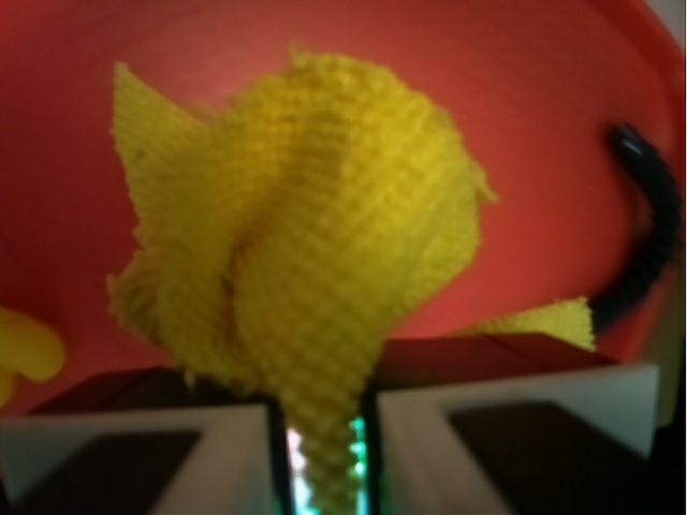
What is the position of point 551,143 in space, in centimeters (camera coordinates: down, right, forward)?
(-4.9, 9.2, 14.0)

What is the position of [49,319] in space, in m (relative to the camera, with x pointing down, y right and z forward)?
(0.018, -0.089, 0.108)

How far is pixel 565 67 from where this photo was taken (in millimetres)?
132

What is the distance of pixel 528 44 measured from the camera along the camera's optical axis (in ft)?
0.410

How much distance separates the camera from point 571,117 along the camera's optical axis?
13.9cm

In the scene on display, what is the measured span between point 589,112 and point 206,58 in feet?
0.501

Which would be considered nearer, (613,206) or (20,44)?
(20,44)

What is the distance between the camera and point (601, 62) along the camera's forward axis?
0.445 feet

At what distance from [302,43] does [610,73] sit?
5.31 inches

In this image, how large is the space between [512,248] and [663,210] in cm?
9.5

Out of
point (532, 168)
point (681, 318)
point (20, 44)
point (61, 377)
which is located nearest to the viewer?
point (20, 44)

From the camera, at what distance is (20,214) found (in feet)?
0.321

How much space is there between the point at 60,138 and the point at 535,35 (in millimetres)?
166

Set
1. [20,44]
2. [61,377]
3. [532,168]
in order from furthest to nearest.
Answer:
[532,168] > [61,377] > [20,44]

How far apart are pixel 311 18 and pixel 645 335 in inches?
9.57

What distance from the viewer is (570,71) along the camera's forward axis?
133mm

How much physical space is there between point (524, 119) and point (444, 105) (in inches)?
1.44

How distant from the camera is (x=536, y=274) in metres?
0.157

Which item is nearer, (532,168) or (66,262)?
(66,262)

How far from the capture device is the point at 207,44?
99mm

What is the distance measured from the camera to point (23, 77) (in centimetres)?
8.9

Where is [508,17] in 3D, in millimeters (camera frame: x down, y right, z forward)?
(-89, 66, 120)

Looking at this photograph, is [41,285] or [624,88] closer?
[41,285]
